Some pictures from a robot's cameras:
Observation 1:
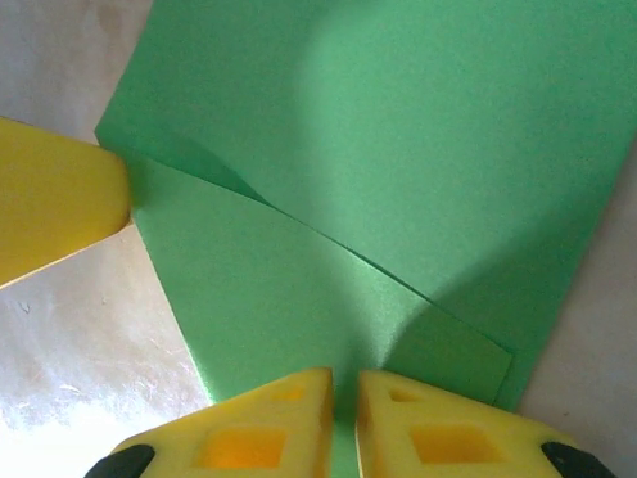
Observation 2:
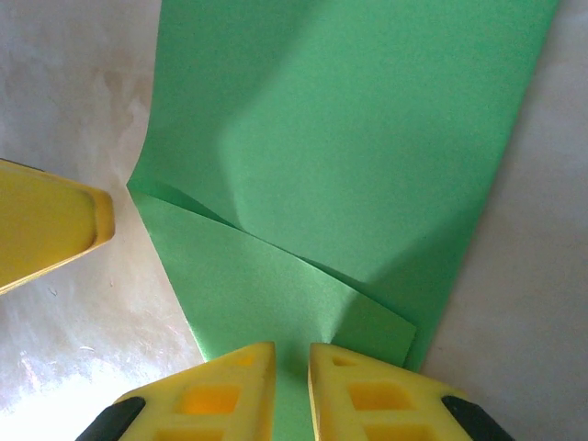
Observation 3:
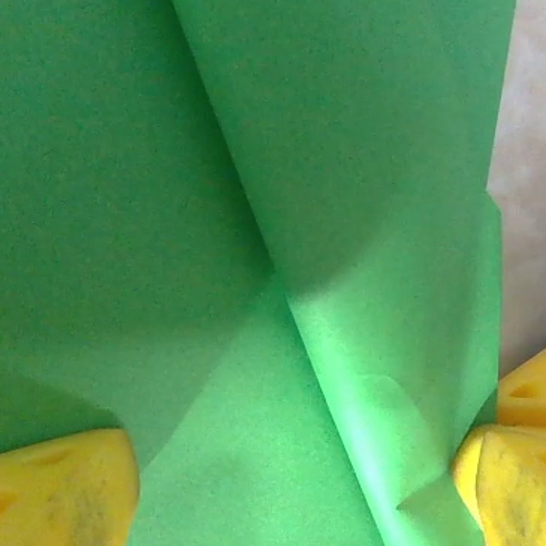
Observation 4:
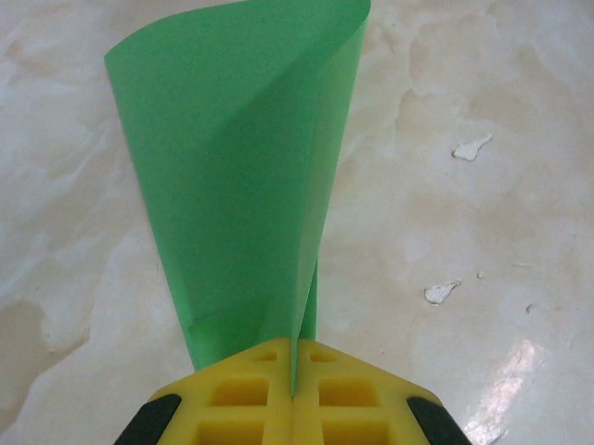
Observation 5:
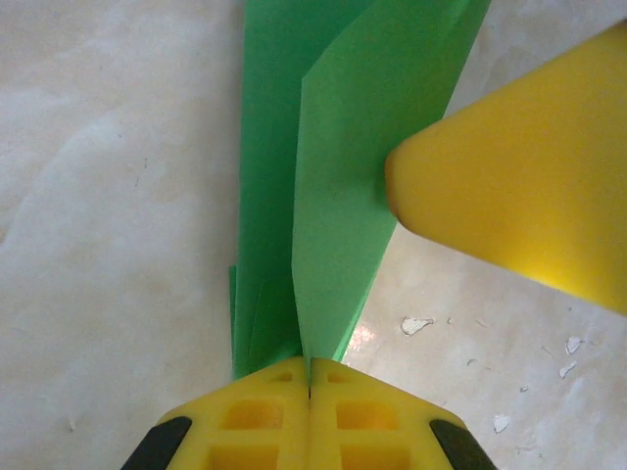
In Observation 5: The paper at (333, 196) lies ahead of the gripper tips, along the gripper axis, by 14 mm.
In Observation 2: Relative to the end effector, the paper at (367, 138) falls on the right.
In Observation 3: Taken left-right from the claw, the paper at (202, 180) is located 15 mm left.
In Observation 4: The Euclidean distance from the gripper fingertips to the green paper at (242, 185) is 56 mm.
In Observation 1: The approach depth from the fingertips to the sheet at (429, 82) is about 10 mm.
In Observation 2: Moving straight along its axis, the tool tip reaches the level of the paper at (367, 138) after 10 mm.
